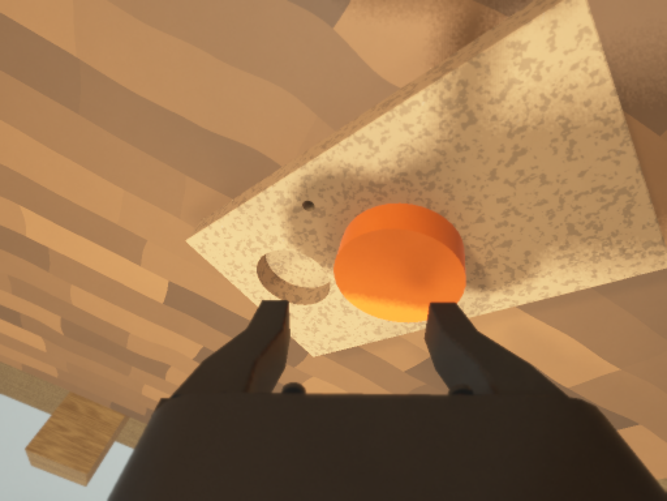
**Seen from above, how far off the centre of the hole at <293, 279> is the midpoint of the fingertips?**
4.8 cm

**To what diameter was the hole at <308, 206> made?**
0.5 cm

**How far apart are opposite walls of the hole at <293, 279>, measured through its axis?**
3.8 cm

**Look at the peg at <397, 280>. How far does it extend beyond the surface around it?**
1.6 cm

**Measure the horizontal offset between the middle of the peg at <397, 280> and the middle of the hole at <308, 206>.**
4.3 cm

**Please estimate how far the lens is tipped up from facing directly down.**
43°

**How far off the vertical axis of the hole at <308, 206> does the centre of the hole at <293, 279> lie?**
4.6 cm

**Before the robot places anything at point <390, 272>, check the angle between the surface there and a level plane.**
0°

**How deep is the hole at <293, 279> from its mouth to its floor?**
1.2 cm

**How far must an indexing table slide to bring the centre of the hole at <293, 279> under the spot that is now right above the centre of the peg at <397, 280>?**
5.6 cm

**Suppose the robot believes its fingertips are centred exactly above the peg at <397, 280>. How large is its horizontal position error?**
1.1 cm

